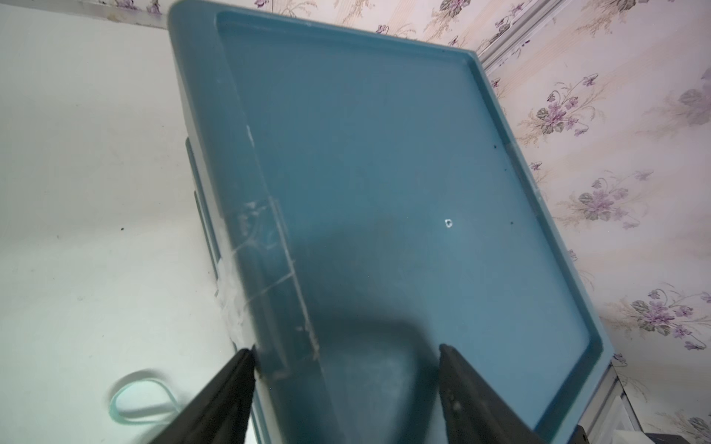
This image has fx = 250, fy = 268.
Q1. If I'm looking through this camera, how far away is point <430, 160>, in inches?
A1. 5.5 in

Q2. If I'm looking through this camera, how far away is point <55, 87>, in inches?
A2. 9.8 in

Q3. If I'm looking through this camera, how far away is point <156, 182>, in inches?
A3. 10.5 in

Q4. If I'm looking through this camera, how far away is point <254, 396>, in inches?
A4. 3.3 in

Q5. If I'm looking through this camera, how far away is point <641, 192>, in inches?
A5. 20.0 in

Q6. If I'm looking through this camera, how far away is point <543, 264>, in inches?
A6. 6.4 in

